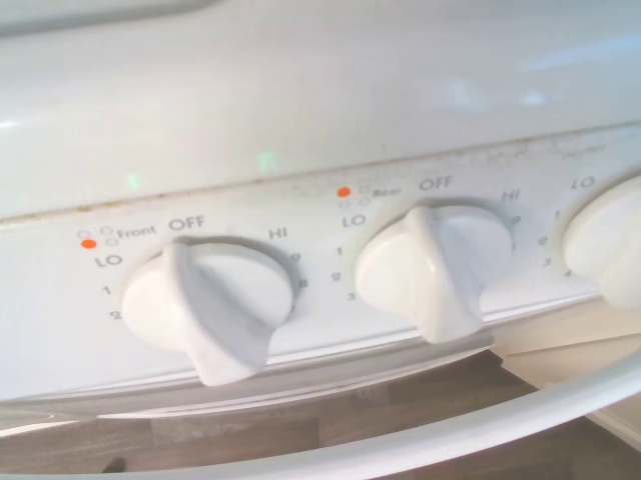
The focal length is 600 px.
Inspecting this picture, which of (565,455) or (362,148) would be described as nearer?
(362,148)

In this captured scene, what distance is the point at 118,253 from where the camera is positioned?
16.7 centimetres

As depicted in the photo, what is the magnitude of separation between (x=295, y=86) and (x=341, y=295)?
0.277 feet

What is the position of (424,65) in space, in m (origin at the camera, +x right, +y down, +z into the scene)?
(0.022, -0.042, 0.142)

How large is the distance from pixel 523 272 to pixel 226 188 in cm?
11.3

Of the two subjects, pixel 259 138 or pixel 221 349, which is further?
pixel 221 349

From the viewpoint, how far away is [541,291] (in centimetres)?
22.5

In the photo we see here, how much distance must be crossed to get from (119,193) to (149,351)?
0.244 ft

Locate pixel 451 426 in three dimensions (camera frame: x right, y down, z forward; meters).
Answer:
(0.054, 0.081, 0.268)

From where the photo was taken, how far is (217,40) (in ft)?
0.448

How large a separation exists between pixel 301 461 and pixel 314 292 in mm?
97

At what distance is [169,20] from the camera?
138mm

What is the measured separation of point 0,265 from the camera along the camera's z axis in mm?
163

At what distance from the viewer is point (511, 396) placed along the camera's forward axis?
1.042 meters

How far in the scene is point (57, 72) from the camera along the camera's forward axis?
0.133m

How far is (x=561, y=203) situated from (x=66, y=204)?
0.466ft

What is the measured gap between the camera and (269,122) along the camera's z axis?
142 millimetres

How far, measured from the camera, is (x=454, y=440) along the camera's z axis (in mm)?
262

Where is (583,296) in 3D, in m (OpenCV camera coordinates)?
(0.098, 0.020, 0.233)

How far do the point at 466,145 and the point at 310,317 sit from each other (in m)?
0.084

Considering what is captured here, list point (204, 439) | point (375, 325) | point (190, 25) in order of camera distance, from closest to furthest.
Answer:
1. point (190, 25)
2. point (375, 325)
3. point (204, 439)

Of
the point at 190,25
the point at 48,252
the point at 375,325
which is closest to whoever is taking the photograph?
the point at 190,25
